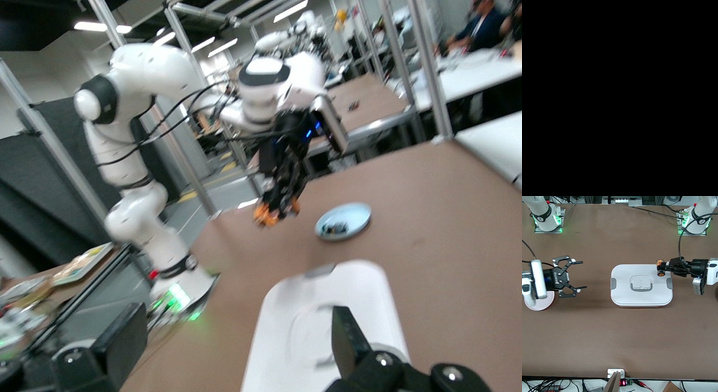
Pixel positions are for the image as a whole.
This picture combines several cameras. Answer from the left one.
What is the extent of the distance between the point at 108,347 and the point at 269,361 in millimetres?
496

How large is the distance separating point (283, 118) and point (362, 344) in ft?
1.762

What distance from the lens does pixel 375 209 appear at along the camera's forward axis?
1048 mm

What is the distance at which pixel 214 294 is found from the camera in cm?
102.4

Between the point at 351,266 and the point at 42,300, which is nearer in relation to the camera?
the point at 351,266

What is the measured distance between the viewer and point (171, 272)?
941 millimetres

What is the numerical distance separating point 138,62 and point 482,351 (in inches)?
33.77

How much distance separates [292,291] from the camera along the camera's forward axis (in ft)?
2.275

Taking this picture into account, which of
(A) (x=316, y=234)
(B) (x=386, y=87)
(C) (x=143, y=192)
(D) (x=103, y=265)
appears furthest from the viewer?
(B) (x=386, y=87)

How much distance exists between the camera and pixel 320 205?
126.0 cm

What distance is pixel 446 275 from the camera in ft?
2.242

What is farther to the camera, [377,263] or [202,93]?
[377,263]

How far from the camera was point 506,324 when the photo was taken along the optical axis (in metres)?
0.537

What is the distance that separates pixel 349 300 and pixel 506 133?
3.178ft

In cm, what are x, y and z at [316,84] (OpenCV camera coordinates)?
(10.3, -21.6, 60.3)

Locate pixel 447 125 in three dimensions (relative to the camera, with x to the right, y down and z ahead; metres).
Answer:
(0.759, -0.295, 1.284)

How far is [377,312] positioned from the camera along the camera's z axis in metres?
0.527

